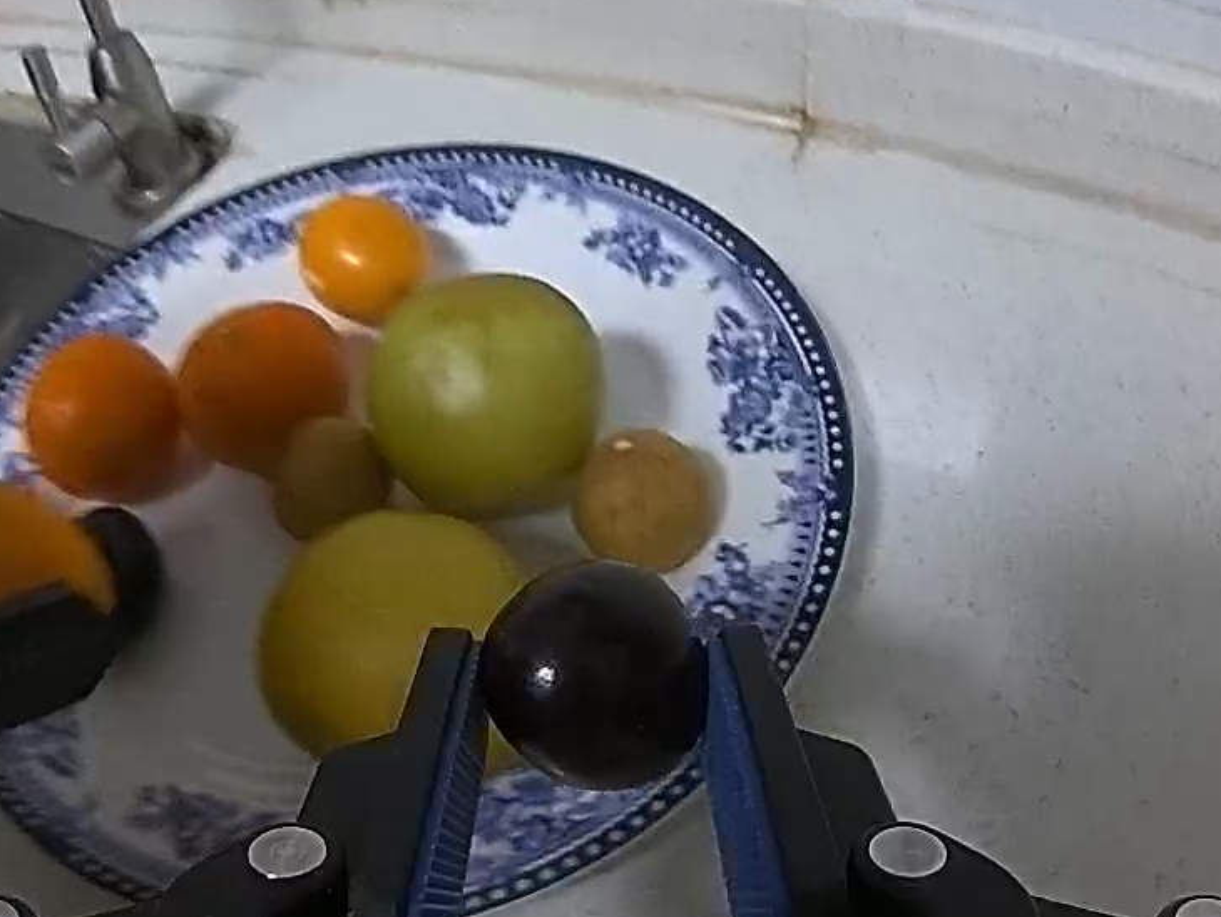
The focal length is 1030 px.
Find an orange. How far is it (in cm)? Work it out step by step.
Location: (265, 365)
Opposite edges: (194, 437), (326, 324)
Apparent size = √((326 − 194)² + (437 − 324)²) = 174 px
Physical size ≈ 4.0 cm
Depth = focal length × physical size / apparent size = 1030 × 4.0 / 174 = 23.7 cm
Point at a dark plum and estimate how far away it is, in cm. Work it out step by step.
Location: (591, 666)
Opposite edges: (479, 675), (705, 675)
Apparent size = 705 − 479 = 226 px
Physical size ≈ 2.5 cm
Depth = focal length × physical size / apparent size = 1030 × 2.5 / 226 = 11.4 cm
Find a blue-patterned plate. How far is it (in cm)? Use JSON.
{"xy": [173, 758], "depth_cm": 17.9}
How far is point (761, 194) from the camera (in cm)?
29.1
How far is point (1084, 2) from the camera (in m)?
0.253
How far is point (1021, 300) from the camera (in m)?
0.254
